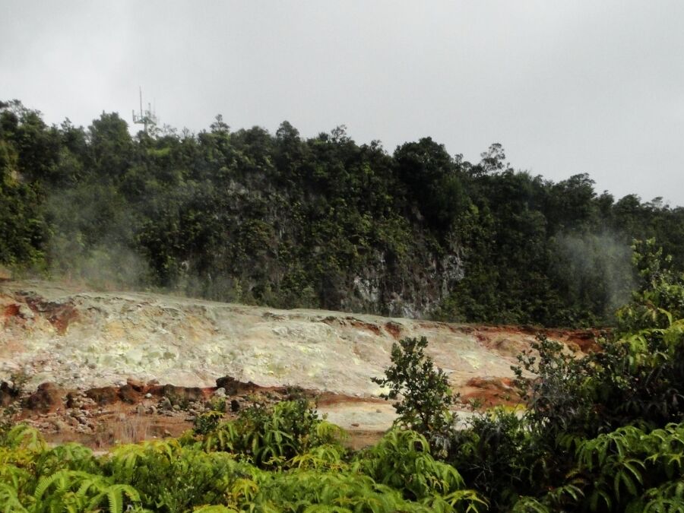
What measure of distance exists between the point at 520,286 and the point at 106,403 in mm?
21067

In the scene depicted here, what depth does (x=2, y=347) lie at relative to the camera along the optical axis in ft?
44.3

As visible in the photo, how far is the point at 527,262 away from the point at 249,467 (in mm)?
27752

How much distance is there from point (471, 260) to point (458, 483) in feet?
87.7

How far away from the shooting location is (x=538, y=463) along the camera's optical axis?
4219mm

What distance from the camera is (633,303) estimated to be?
5599 mm

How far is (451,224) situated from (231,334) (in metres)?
16.7

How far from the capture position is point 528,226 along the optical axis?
103ft

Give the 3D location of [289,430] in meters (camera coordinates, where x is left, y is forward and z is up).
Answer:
(0.42, 4.98, -1.39)

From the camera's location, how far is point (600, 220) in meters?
33.0

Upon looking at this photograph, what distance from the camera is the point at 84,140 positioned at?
2459 centimetres

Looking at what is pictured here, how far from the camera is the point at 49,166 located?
22.6 m

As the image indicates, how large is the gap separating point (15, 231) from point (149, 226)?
4808 millimetres

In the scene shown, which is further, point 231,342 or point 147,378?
point 231,342

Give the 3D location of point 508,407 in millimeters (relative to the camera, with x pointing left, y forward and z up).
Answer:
(-1355, 5051, -1234)

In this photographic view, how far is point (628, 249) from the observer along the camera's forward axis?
31267mm

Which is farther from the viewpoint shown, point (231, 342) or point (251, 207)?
point (251, 207)

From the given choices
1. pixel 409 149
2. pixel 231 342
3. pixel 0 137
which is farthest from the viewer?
pixel 409 149

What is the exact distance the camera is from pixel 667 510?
3.20 meters

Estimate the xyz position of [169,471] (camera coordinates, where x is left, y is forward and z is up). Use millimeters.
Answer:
(944, 3397, -1175)

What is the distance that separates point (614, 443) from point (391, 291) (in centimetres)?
2305

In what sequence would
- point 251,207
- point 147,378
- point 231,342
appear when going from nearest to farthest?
point 147,378, point 231,342, point 251,207

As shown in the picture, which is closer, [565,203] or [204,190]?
[204,190]
